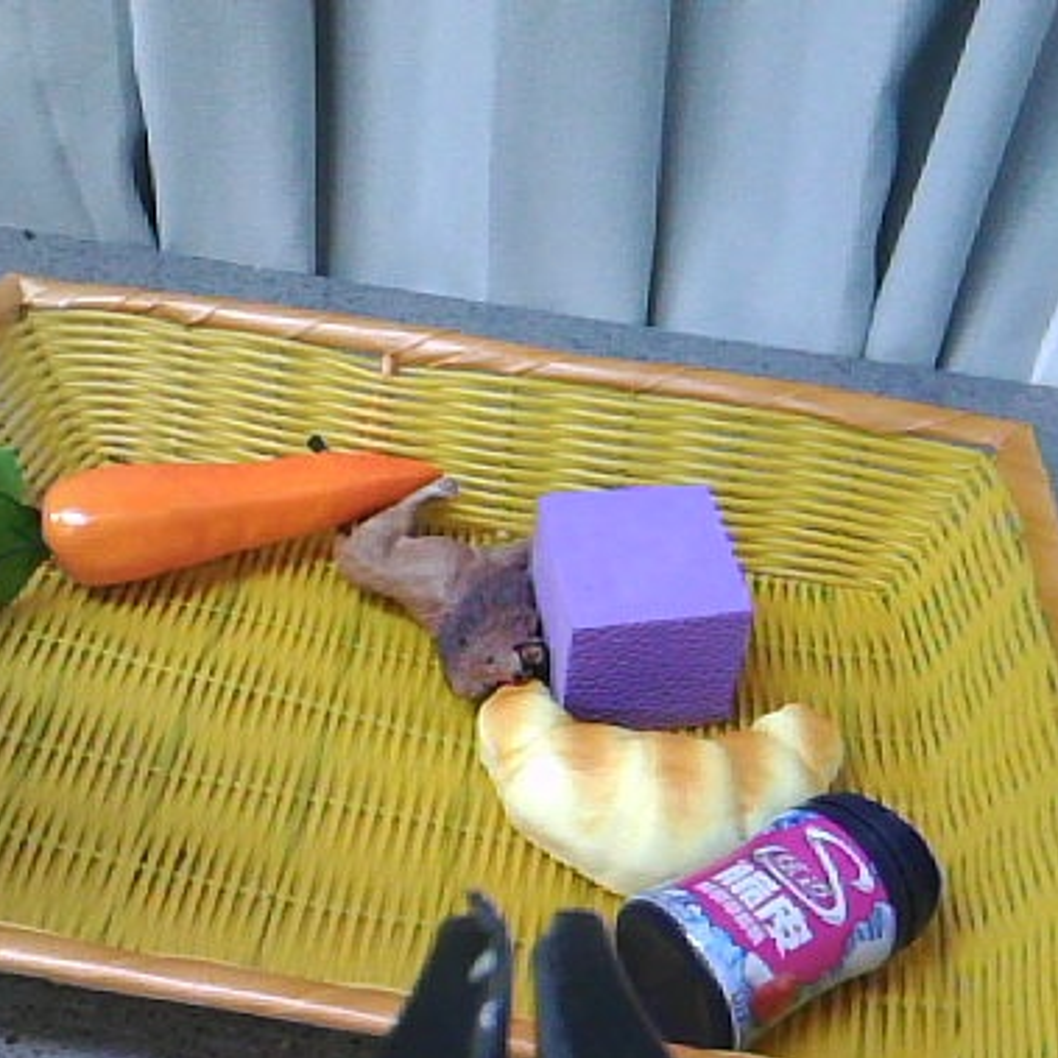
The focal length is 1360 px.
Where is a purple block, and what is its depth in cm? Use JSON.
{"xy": [646, 601], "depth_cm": 42.7}
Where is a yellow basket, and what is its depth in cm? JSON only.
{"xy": [205, 788], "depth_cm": 43.2}
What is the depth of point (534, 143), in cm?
60.8
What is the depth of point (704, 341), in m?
0.67
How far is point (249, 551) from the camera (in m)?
0.51
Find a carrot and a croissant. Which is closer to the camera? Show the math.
Carrot: at (118, 523), depth ~ 46.6 cm
Croissant: at (637, 808), depth ~ 39.7 cm
Comparison: 39.7 < 46.6
Closer: croissant
